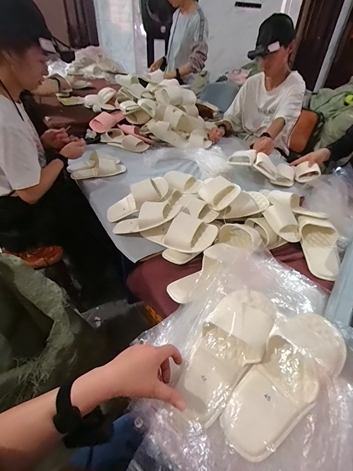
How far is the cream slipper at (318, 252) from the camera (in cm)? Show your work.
Edge pixels: (317, 218), (323, 279)
Real span across the line of sight ~ 19.0 cm
Apparent span = sqrt((323 - 317)**2 + (279 - 218)**2) = 61 px
Focal length ~ 250 px
Depth = focal length * real span / apparent span = 250 * 19.0 / 61 = 77.9 cm
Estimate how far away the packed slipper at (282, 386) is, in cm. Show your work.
Edge pixels: (329, 322), (230, 446)
Real span across the line of sight ~ 26.8 cm
Apparent span = sqrt((329 - 230)**2 + (446 - 322)**2) = 159 px
Depth = focal length * real span / apparent span = 250 * 26.8 / 159 = 42.1 cm
